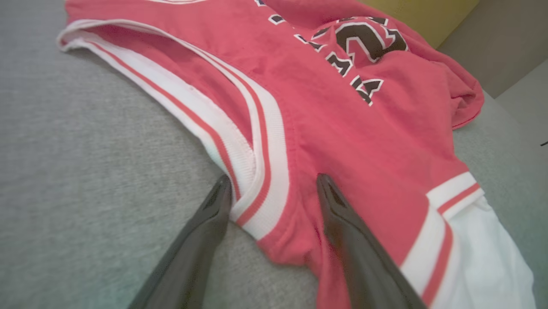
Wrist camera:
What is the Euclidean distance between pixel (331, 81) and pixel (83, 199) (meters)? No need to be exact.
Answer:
0.14 meters
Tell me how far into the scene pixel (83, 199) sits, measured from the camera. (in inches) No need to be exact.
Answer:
3 inches
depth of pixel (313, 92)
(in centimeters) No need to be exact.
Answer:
14 centimeters
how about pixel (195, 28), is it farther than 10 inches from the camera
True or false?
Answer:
false
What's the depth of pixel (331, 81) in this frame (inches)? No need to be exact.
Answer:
5 inches
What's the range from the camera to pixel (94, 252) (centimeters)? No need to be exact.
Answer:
7 centimeters
